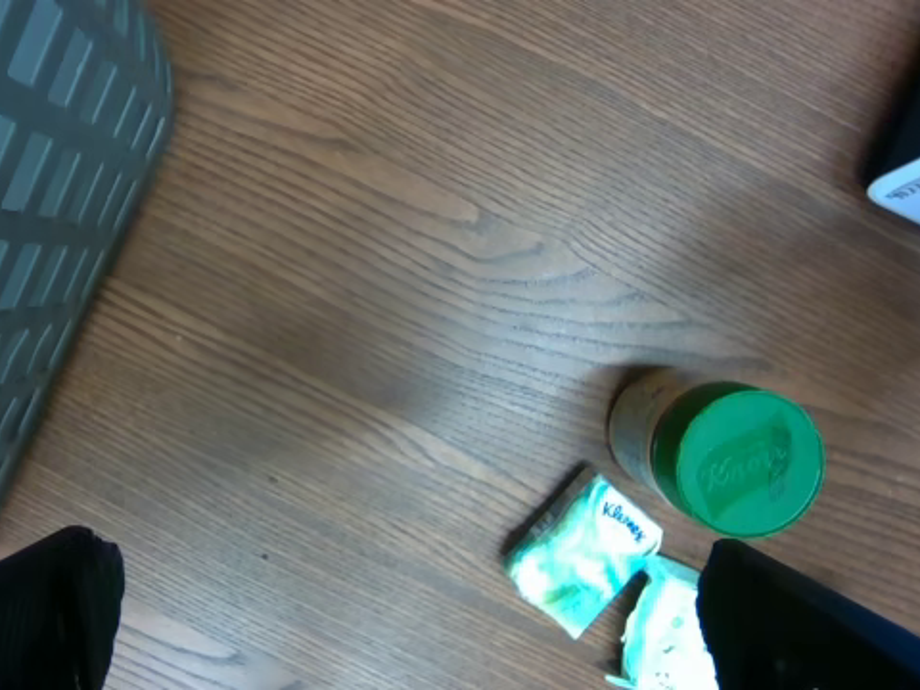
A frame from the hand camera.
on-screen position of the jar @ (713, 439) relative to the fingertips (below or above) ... above
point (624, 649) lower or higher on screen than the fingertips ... lower
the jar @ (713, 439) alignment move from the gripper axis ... right: 133 millimeters, down: 79 millimeters
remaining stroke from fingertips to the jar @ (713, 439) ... 149 millimeters
